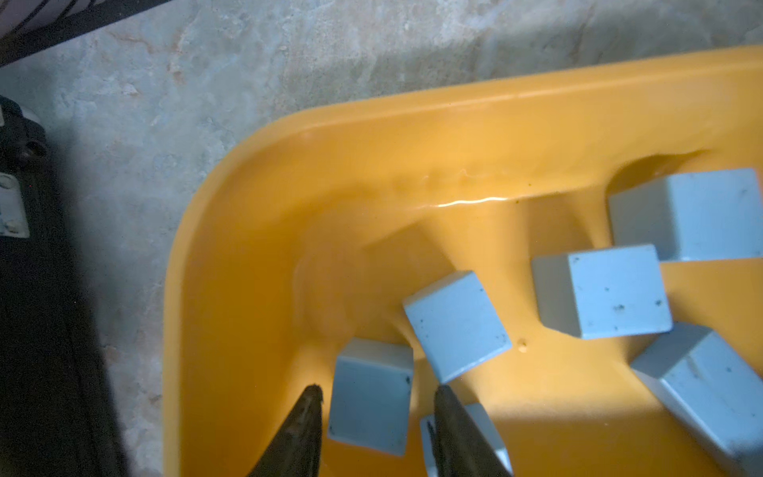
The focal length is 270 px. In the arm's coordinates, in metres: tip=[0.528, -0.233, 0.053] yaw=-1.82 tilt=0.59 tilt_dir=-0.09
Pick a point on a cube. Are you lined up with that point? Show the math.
Cube: pixel (371, 397)
Going straight down, the gripper lands at: (378, 387)
Error right in the picture: about -0.003 m
Error up in the picture: about -0.004 m
Picture right, in the arm's axes = (cos(yaw), sin(yaw)) = (cos(-1.82), sin(-1.82)) = (-0.247, -0.969)
Picture up, in the arm's axes = (-sin(yaw), cos(yaw)) = (0.969, -0.247)
Move = error right * picture right + error up * picture up = -0.003 * (-0.247, -0.969) + (-0.004) * (0.969, -0.247) = (-0.003, 0.004) m
New position = tip + move = (0.528, -0.233) + (-0.003, 0.004) = (0.525, -0.229) m
Length of the move = sqrt((-0.003)^2 + 0.004^2) = 0.005 m
Lined up (within 0.02 m)? 0.005 < 0.02, so yes
